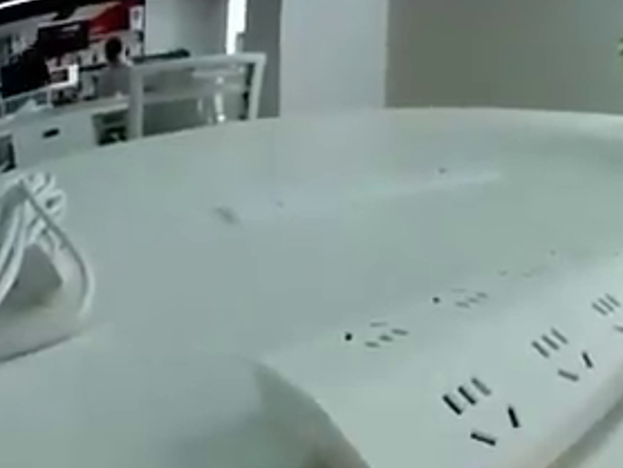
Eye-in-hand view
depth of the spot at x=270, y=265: 30.4 centimetres
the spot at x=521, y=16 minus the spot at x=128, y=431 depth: 236.5 centimetres
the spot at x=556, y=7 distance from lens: 229.6 centimetres
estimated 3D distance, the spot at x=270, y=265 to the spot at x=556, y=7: 280.2 centimetres
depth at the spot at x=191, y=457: 15.6 centimetres
